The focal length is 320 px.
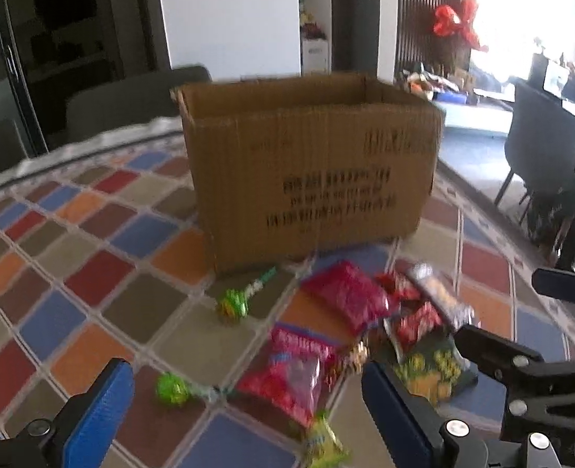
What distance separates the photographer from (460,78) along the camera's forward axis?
2235 mm

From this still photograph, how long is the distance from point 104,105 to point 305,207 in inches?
25.13

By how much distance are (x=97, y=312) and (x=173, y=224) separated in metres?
0.142

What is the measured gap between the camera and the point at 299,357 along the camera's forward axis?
0.218m

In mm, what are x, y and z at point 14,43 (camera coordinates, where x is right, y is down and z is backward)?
(-1201, -966, -902)

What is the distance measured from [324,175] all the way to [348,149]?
30 millimetres

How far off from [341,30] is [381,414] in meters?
3.815

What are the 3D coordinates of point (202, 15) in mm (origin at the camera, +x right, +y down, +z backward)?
(-325, -956, -1131)

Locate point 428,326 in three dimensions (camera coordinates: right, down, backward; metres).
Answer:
(0.120, 0.073, -0.246)

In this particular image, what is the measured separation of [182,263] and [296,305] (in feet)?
0.416

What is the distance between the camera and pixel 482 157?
92.60 inches

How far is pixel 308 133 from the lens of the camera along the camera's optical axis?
23.6cm

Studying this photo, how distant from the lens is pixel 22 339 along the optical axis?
23.2 centimetres

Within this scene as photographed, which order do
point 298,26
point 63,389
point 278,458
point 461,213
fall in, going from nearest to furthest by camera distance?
point 278,458
point 63,389
point 461,213
point 298,26

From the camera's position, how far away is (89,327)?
0.252 m

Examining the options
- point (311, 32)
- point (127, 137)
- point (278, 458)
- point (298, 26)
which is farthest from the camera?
point (311, 32)

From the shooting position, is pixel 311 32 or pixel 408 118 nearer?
pixel 408 118

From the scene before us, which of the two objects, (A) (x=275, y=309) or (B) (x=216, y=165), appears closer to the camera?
(B) (x=216, y=165)

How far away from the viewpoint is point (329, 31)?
3096 mm

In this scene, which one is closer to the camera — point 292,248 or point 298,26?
point 292,248

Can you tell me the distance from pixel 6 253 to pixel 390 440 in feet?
1.651

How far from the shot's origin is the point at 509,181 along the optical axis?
1.319m

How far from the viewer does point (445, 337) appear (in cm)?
24.8
